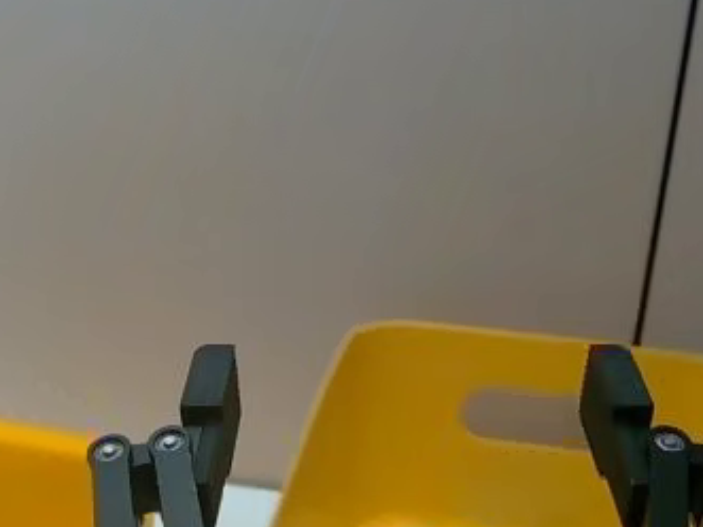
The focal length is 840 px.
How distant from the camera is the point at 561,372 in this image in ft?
1.381

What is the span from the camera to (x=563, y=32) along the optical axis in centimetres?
38.6

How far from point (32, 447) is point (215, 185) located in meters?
0.151

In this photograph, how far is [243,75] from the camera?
41.1cm

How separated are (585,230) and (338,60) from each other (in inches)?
5.84

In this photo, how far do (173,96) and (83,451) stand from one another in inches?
6.90

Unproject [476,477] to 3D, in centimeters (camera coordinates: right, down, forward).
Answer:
(6.5, 11.0, 43.9)

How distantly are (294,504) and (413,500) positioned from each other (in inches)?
6.46

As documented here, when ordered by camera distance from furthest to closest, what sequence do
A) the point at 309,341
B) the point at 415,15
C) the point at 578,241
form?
the point at 309,341 > the point at 578,241 > the point at 415,15

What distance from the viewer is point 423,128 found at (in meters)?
0.408

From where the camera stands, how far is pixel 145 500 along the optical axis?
148mm

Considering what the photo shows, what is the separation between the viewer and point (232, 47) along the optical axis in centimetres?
40.7

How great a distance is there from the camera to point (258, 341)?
0.458 meters

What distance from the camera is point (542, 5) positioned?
0.383 metres

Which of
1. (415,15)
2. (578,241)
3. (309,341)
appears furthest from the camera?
(309,341)

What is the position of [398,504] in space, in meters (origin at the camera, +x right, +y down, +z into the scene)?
(0.025, 0.126, 0.445)

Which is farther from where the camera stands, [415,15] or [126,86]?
[126,86]

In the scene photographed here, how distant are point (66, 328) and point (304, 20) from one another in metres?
0.218

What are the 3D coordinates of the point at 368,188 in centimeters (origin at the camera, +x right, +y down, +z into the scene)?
(0.9, -3.9, 42.2)

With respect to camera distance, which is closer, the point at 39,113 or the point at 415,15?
the point at 415,15

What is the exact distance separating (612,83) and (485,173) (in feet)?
0.242

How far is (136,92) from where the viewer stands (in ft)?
1.381

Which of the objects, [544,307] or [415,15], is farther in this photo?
[544,307]
